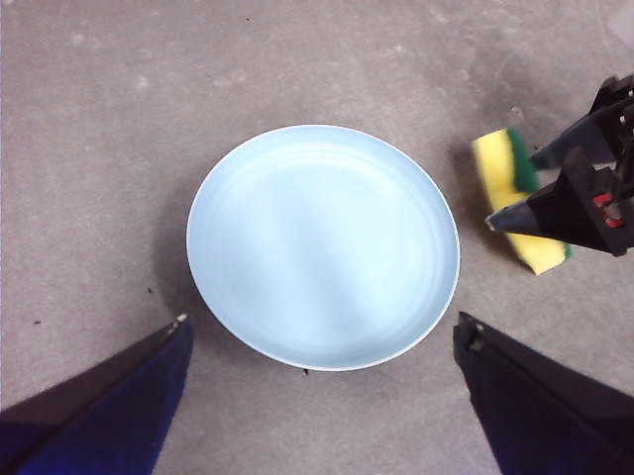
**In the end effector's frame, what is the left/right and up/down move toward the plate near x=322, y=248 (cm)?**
It's 0.2 cm to the left and 5.8 cm down.

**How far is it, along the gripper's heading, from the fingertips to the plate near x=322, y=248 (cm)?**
Roughly 21.0 cm ahead of the tips.

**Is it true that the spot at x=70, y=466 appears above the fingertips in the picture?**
No.

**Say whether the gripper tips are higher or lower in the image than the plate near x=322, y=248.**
The gripper tips are lower in the image.

